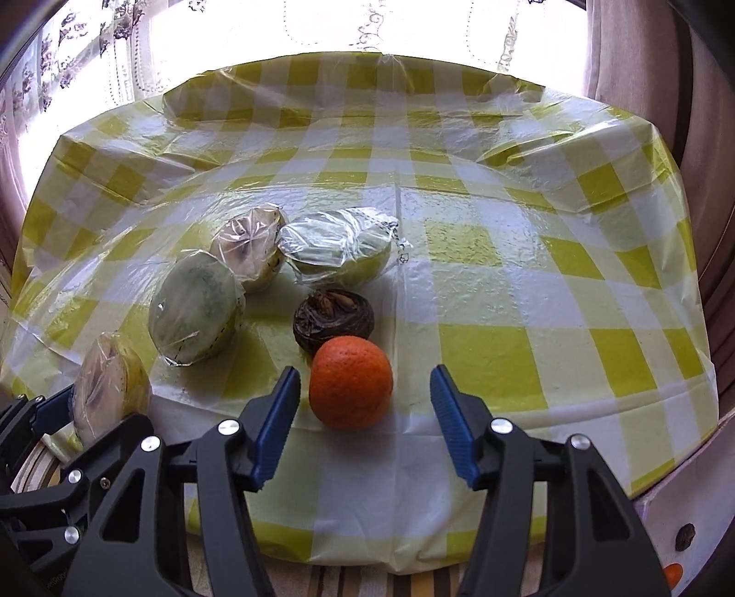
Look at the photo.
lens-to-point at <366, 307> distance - 141 millimeters
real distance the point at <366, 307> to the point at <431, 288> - 56 millimeters
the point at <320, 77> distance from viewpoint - 399 millimeters
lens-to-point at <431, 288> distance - 177 millimeters
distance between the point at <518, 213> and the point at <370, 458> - 267 millimeters
